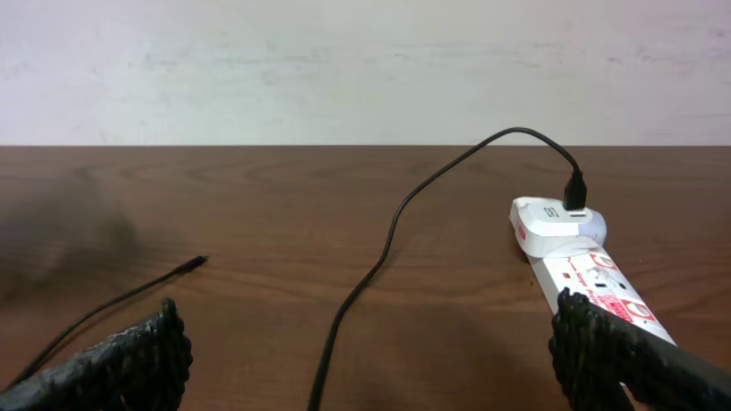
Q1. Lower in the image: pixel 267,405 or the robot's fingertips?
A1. Pixel 267,405 is lower in the image.

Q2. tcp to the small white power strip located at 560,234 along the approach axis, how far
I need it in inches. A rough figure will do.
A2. 8 inches.

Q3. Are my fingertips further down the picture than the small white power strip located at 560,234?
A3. Yes.

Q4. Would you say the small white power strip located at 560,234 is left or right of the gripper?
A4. Right, judging by the image.

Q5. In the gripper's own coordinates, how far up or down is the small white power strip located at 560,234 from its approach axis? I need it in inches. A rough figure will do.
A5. Go 3 inches down.

